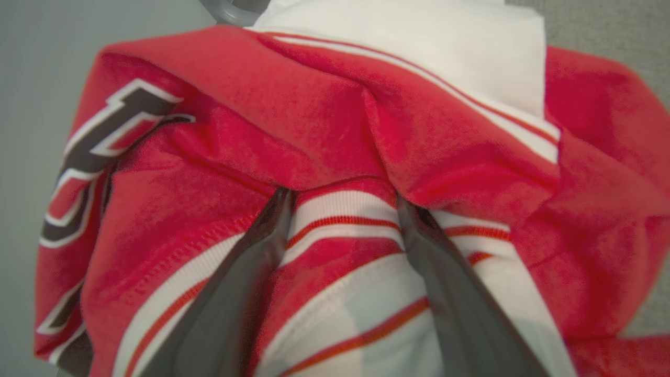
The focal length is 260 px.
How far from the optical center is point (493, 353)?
0.053m

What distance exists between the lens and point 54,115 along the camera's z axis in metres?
0.343

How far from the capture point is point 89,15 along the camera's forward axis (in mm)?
344

